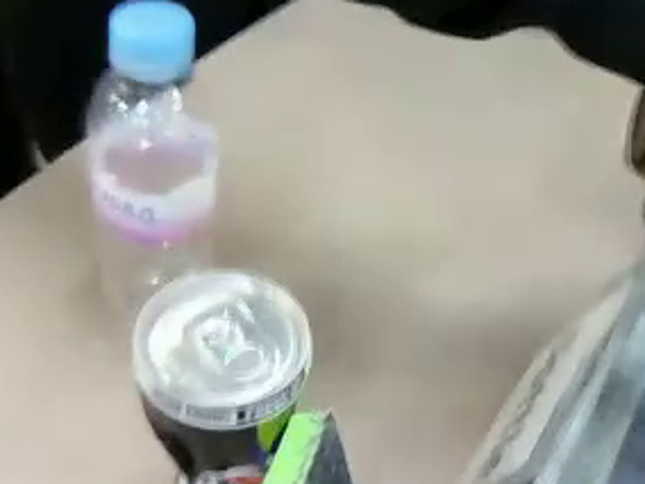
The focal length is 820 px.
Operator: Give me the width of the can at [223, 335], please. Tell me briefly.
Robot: The physical width of the can at [223, 335] comes out to 5.1 cm.
